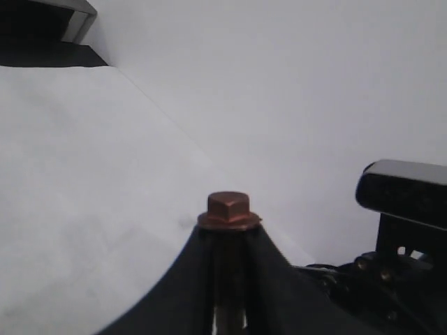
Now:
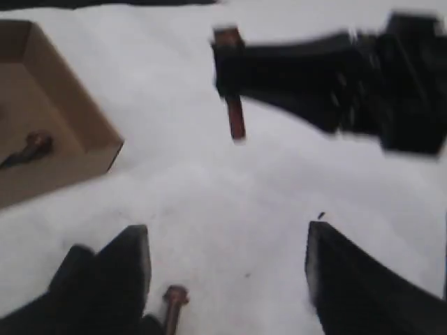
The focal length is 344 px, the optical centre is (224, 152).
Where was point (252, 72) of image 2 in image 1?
moved
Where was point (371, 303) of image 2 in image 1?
on the gripper
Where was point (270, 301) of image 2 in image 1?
out of view
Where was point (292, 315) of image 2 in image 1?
out of view
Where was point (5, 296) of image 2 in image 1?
out of view
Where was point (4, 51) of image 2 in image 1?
out of view
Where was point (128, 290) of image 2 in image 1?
on the gripper
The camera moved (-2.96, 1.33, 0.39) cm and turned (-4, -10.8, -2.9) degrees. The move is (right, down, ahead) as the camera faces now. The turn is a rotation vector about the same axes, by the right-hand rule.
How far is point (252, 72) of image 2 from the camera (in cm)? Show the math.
Same point in image 1: it moved, so can't triangulate
Depth by eye ~ 22.9 cm
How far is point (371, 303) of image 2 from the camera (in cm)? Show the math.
Same point in image 1: it moves with the camera, so can't triangulate
Depth by eye ~ 7.2 cm
